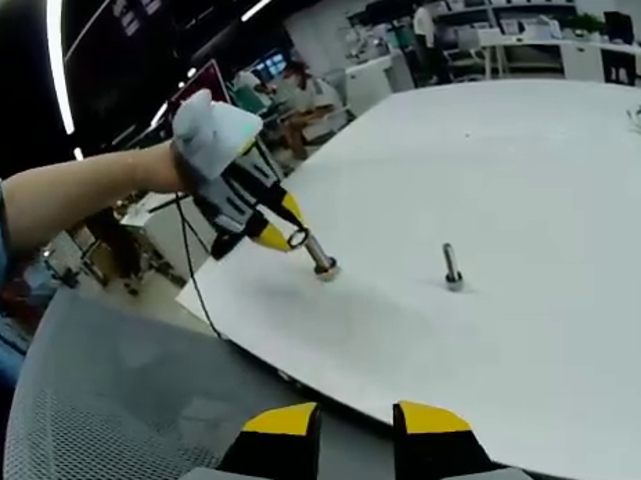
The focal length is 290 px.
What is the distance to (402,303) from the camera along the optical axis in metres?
0.321

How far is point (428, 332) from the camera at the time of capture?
275mm

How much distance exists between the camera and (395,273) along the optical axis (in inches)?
14.30

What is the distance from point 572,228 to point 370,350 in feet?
0.988

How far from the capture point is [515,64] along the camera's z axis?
335.4cm

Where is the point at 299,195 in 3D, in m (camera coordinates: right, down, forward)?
(-0.050, -0.107, 0.701)

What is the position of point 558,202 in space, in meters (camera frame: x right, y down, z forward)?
(0.332, -0.065, 0.312)

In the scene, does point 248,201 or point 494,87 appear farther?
point 494,87

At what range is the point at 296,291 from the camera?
430mm

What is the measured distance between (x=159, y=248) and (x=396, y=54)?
3.924 metres

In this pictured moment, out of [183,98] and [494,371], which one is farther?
[183,98]

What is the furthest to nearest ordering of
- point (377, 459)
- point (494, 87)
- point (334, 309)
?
point (494, 87) → point (334, 309) → point (377, 459)

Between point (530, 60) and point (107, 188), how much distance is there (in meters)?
5.429

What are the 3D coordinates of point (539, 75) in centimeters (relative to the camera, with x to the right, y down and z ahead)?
(306.8, -257.3, 287.7)

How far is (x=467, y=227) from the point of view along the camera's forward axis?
0.364 metres

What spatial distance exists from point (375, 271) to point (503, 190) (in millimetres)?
242

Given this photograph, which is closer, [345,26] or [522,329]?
[522,329]

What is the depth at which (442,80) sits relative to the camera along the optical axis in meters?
3.839

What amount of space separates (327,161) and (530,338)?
701 mm

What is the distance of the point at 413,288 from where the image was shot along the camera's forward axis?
33.1 cm

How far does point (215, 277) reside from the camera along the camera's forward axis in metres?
0.596

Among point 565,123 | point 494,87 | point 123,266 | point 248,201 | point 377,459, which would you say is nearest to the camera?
point 377,459

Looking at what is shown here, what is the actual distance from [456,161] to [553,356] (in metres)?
0.419
